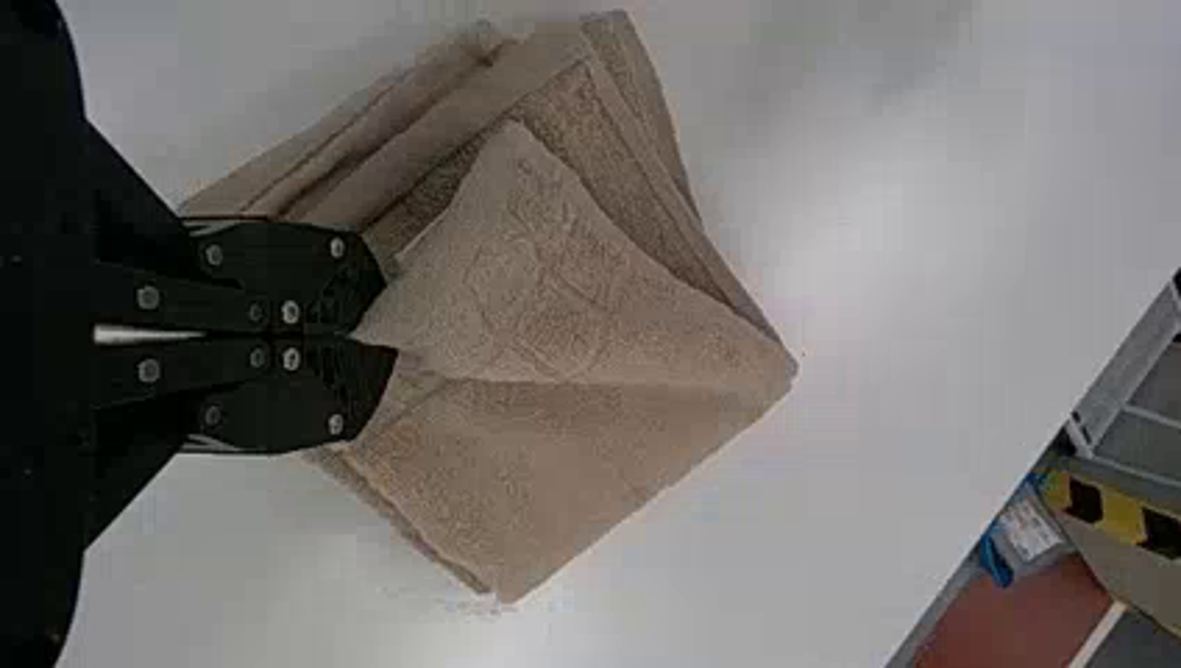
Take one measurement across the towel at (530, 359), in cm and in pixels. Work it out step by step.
Real size ~ 21.1 cm
Opposite edges: (389, 80), (614, 524)
Size in the image = sqrt((614 - 389)**2 + (524 - 80)**2) = 498 px
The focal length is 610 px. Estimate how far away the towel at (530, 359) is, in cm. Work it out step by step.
Distance = focal length * real size / size in the image = 610 * 21.1 / 498 = 25.8 cm
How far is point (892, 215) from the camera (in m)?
0.35
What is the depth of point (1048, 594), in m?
2.10
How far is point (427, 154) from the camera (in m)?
0.23
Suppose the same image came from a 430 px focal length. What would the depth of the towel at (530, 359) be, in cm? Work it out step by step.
Distance = focal length * real size / size in the image = 430 * 21.1 / 498 = 18.2 cm
